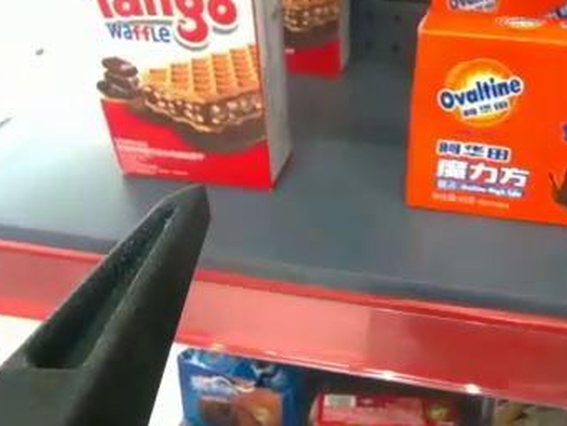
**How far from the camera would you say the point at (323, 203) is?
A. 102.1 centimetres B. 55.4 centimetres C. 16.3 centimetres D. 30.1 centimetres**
D. 30.1 centimetres

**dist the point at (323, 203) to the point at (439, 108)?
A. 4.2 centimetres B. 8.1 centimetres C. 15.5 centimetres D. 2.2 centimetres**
B. 8.1 centimetres

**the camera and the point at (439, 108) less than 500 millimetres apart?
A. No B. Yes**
B. Yes

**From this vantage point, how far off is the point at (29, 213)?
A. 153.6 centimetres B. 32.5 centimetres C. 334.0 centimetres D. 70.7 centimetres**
B. 32.5 centimetres

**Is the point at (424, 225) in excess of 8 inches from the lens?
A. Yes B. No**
A. Yes

